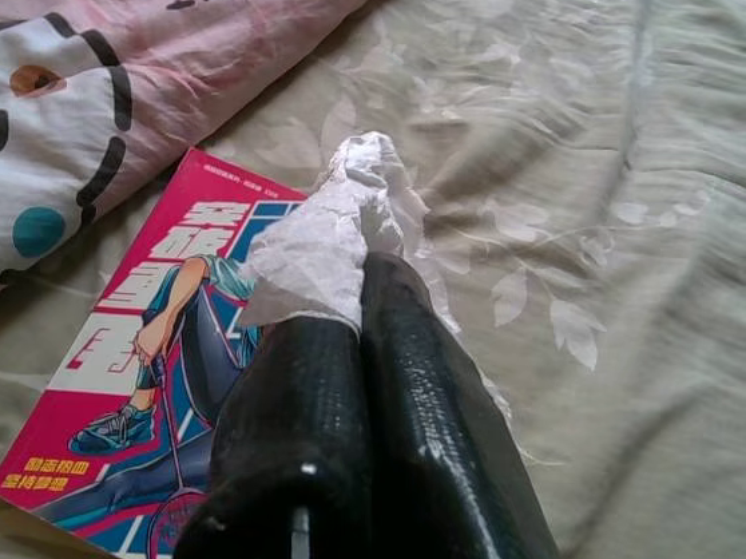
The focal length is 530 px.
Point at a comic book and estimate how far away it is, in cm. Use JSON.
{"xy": [106, 460], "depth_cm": 22.2}
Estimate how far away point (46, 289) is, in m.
0.26
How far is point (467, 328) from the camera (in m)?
0.27
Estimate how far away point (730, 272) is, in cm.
28.4
